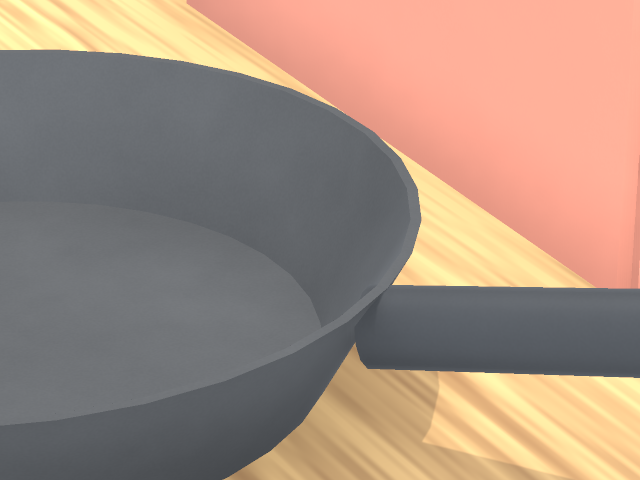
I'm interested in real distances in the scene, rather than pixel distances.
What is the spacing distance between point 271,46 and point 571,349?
1.041 ft

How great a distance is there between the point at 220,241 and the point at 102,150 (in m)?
0.054

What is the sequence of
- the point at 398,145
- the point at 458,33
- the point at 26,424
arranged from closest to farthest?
the point at 26,424 → the point at 458,33 → the point at 398,145

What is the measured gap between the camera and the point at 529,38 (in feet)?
2.233

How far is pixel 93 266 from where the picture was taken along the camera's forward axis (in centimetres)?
68.0

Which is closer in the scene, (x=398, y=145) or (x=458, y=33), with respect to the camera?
(x=458, y=33)

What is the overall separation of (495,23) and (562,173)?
5.2cm

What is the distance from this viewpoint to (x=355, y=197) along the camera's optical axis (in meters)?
0.659

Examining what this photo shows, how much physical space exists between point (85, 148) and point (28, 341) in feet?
0.336

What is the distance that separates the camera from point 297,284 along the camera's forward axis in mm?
670

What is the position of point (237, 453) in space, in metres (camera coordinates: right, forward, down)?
(-0.021, 0.572, 0.054)

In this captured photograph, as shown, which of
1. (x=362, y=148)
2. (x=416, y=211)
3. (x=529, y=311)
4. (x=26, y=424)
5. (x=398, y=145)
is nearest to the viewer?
(x=26, y=424)

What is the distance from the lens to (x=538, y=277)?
683mm

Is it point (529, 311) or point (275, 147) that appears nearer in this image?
point (529, 311)

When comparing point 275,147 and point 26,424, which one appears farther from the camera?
point 275,147

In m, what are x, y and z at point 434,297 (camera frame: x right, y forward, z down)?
(0.028, 0.568, 0.014)

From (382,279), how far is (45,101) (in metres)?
0.185

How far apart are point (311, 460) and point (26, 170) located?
0.181 m

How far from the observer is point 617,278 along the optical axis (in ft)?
2.184

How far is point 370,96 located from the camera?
0.779m

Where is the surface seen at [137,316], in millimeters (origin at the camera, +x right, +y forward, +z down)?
(-52, 651, 22)

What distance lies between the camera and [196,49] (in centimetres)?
85.5

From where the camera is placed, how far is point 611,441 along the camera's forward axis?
596mm
